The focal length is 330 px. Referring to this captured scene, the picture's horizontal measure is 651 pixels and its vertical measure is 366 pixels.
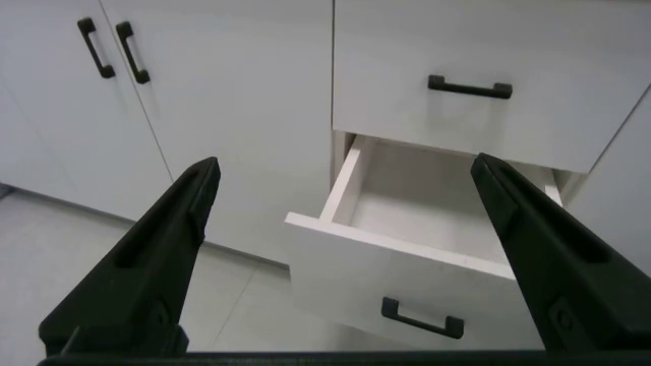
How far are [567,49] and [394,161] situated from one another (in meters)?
0.378

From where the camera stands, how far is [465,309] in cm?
40.0

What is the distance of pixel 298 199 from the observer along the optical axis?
660 millimetres

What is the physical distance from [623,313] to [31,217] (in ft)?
4.480

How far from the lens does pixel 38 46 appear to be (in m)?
0.621

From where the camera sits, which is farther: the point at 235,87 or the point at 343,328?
the point at 343,328

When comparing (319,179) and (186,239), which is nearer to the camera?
(186,239)

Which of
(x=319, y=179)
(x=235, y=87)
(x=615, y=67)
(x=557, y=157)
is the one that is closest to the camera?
(x=615, y=67)

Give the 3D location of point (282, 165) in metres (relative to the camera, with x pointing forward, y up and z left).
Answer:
(0.617, 0.043, 0.075)

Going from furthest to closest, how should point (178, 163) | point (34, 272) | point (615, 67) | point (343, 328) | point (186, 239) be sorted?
1. point (34, 272)
2. point (343, 328)
3. point (178, 163)
4. point (615, 67)
5. point (186, 239)

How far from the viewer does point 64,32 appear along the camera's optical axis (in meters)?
0.580

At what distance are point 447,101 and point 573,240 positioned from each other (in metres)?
0.403

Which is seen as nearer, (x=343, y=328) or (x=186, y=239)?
(x=186, y=239)

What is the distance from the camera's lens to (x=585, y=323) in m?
0.074

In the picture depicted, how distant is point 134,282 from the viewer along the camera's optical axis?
0.073 m

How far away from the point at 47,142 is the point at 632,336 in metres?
1.046

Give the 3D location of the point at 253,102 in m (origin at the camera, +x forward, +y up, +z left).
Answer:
(0.550, 0.142, 0.114)

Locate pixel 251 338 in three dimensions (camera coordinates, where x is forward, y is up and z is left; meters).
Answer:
(0.785, -0.352, 0.167)

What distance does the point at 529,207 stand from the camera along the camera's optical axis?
0.330 ft

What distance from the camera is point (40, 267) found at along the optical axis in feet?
3.019

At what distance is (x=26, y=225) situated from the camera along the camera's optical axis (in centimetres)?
101.5

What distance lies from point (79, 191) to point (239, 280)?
0.493 m

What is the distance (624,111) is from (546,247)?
17.63 inches
